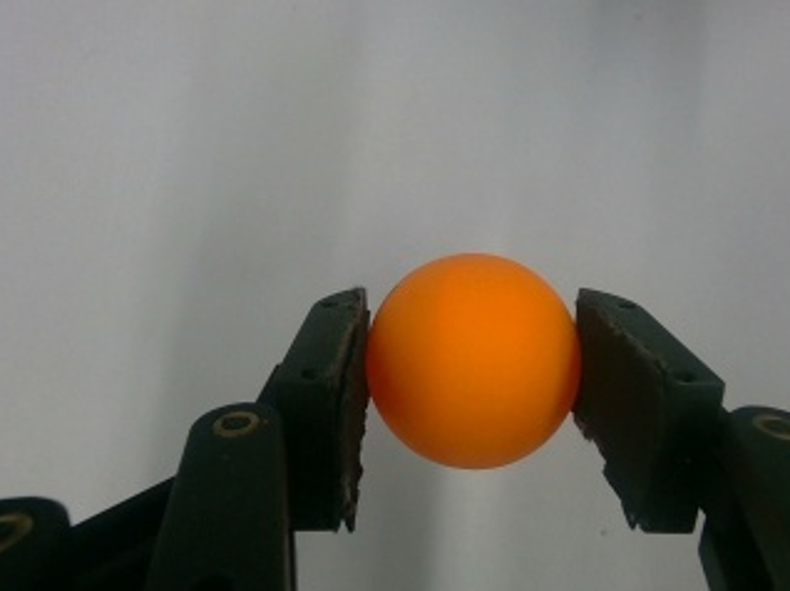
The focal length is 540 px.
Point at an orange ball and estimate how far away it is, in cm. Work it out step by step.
Position in the image: (473, 338)
Opposite edges: (398, 284), (549, 435)
Size in the image = sqrt((549 - 398)^2 + (435 - 284)^2) = 214 px
Physical size: about 3.3 cm
Distance = focal length * physical size / size in the image = 540 * 3.3 / 214 = 8.3 cm
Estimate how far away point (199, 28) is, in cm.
22.1
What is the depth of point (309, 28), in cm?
21.7
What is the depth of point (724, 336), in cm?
18.3
